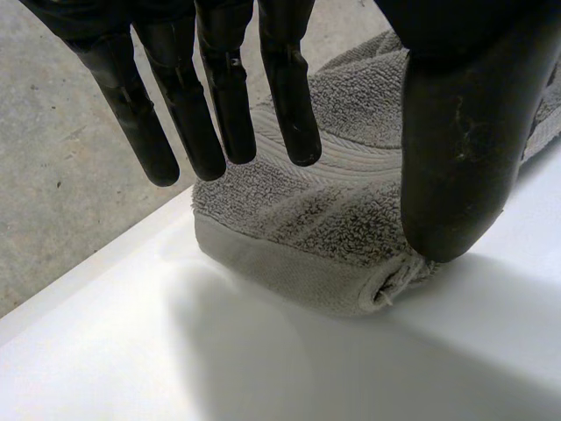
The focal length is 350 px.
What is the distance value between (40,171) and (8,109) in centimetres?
7.9

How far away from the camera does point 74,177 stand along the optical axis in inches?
17.76

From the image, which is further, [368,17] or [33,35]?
[368,17]

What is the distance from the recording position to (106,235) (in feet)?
1.56

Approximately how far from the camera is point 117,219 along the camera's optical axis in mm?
480

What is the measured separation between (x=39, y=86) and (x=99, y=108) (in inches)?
2.69

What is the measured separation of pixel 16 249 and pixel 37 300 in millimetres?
74

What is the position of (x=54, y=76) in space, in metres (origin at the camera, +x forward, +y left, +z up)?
(0.432, 0.287, 0.173)

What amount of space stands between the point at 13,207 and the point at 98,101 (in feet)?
0.56

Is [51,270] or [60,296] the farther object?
[51,270]

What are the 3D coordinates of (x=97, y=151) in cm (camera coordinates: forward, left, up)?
(46.2, 24.8, 8.4)

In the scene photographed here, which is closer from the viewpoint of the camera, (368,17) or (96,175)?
(96,175)

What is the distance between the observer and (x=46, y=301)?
386mm

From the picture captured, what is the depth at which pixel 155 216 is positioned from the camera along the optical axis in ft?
1.56

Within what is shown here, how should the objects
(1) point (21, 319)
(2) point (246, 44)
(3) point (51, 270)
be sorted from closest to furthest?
(1) point (21, 319), (3) point (51, 270), (2) point (246, 44)

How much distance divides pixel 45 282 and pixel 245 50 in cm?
44.6

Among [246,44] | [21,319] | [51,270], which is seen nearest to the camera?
[21,319]

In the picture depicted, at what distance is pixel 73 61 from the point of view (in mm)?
439

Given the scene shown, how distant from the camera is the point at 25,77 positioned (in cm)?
41.7

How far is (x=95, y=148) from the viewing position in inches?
18.12

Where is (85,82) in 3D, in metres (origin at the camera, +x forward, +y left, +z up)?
(0.448, 0.257, 0.173)

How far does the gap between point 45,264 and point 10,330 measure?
0.328 ft

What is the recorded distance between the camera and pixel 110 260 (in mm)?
398
